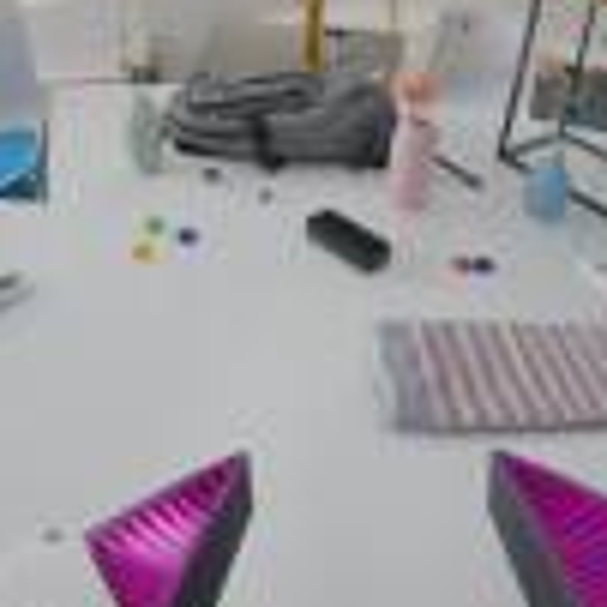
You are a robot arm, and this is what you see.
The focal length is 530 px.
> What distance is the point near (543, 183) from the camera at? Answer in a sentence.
It's roughly 840 millimetres from the lens.
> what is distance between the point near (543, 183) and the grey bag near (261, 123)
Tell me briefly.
522 millimetres
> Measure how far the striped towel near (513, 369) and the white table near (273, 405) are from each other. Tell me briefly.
280 millimetres
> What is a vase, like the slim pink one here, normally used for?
It is used for holding flowers.
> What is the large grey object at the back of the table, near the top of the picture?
a backpack
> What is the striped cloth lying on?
the white table
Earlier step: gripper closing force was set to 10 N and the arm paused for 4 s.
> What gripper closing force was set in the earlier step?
10 N
